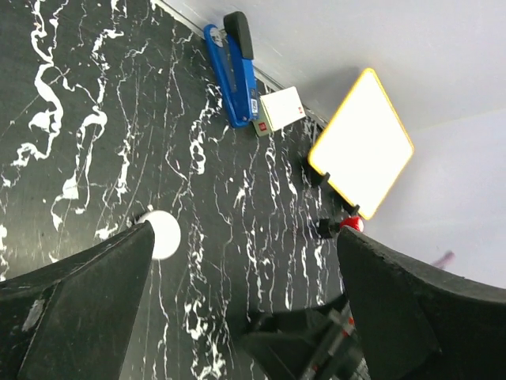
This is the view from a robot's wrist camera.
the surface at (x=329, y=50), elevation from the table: 104mm
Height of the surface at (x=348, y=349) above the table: 138mm
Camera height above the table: 286mm
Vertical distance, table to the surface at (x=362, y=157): 76mm
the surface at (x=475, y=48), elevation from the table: 293mm
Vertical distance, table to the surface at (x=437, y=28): 255mm
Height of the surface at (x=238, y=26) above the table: 55mm
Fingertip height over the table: 187mm
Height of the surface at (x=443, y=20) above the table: 264mm
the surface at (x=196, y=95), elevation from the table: 0mm
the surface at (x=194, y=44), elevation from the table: 0mm
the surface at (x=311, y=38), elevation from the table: 95mm
